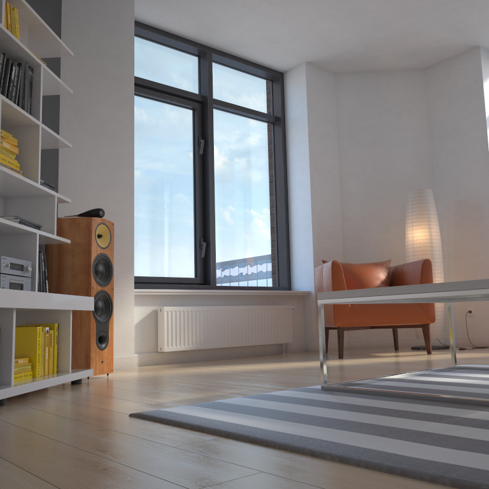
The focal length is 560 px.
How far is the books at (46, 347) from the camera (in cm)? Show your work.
Endpoints: (45, 324), (45, 374)
True size ≈ 28.0 cm
Apparent size = 374 - 324 = 50 px
Depth = focal length * true size / apparent size = 560 * 28.0 / 50 = 313.6 cm
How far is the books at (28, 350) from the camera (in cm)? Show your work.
Endpoints: (31, 326), (32, 377)
True size ≈ 26.3 cm
Apparent size = sqrt((32 - 31)^2 + (377 - 326)^2) = 51 px
Depth = focal length * true size / apparent size = 560 * 26.3 / 51 = 288.8 cm
